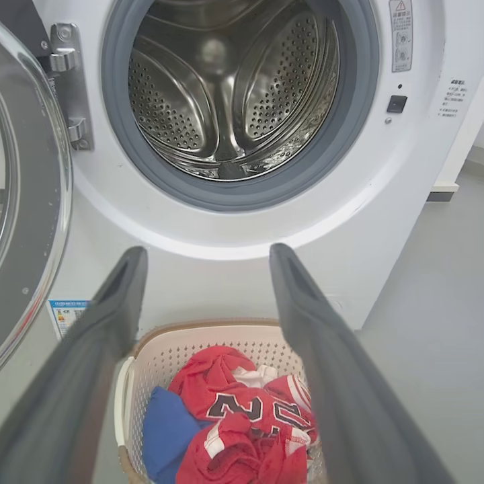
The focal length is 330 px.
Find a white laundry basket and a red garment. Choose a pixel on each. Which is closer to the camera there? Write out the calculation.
White laundry basket: at (167, 347), depth: about 53.2 cm
Red garment: at (229, 458), depth: about 41.8 cm
Depths: 41.8 < 53.2
Answer: red garment
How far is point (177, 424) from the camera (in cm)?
46.9
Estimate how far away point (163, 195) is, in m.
0.479
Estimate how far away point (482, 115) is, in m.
1.130
